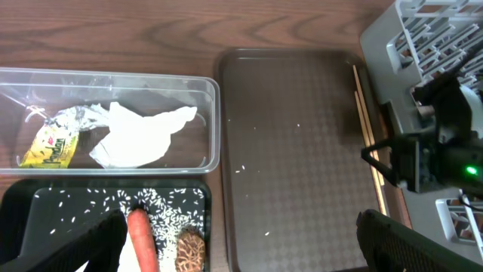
The along-axis distance from the fingertips to the black tray located at column 34, row 214 works out to nineteen centimetres.
From the fingertips, the distance to the carrot located at column 138, row 219 comes to thirty centimetres.
The TCP must translate sideways to align with the yellow packet located at column 49, row 154, by twenty-six centimetres left.
The yellow packet located at column 49, row 154 is at a depth of thirty-three centimetres.
To grasp the black tray located at column 34, row 214, the jaws have to slide left.
